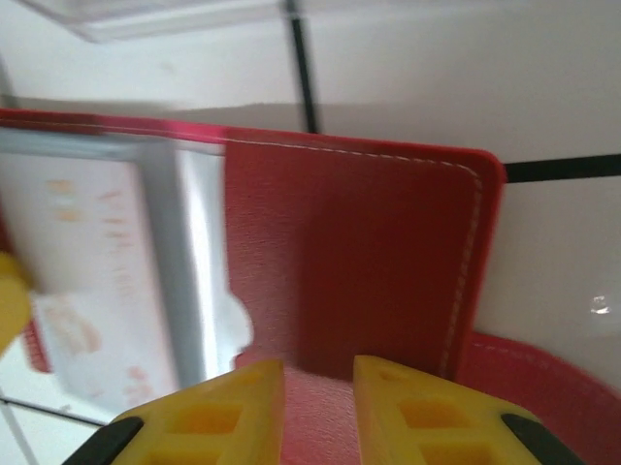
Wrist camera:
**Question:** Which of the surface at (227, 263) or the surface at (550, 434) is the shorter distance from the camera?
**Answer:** surface at (550, 434)

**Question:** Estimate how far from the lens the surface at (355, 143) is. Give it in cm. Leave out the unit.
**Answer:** 7.6

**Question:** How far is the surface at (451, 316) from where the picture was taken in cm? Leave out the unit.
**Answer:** 8.0

